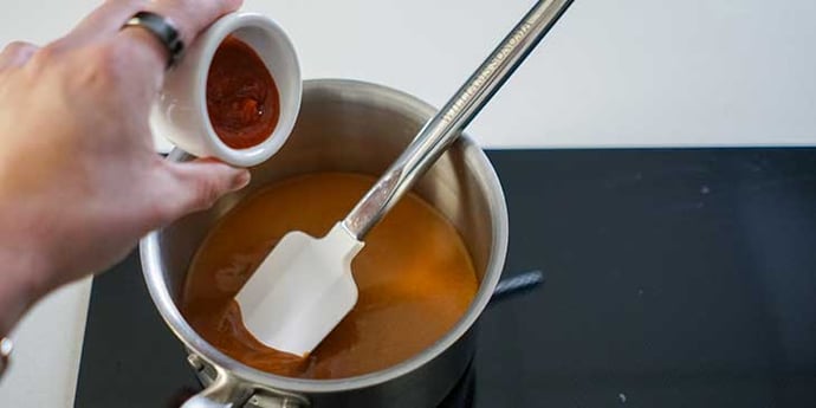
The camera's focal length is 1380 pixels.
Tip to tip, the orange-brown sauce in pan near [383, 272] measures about 14.6cm.
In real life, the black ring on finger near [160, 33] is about 2.4cm long.
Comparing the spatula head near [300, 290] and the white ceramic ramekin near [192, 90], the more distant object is the spatula head.
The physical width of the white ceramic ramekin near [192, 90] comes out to 6.5cm.
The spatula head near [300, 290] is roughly 4.7cm across.
